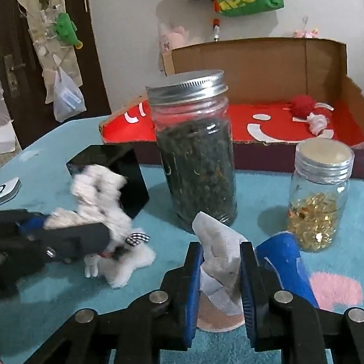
Q1. Which is closer to where the photo was taken from, the white cloth at x=220, y=252 or the checked bow at x=137, y=238?
A1. The white cloth.

Q2. From where this photo was taken, how far away is the point at x=73, y=117?
A2. Approximately 143.1 centimetres.

Q3. Checking: how far is the red floor at x=279, y=125 from the checked bow at x=137, y=238?
A3. Approximately 28.3 centimetres.

Q4. What depth would a depth sensor at the camera report for the red floor at x=279, y=125?
A4. Approximately 35.7 centimetres.

Q5. Judging by depth only, is the point at x=268, y=156 nearer to the viewer than the point at x=354, y=268? Write 1 for yes and 0 for no.
A5. 0

Q6. am i right that the point at x=345, y=167 is further from camera than the point at x=107, y=106
Write 1 for yes and 0 for no.
A6. 0

Q7. distance from camera to the point at x=21, y=243?
A7. Approximately 9.8 centimetres.

Q8. I want to know how far the point at x=306, y=206 is from the camera.
A8. Approximately 14.7 centimetres.

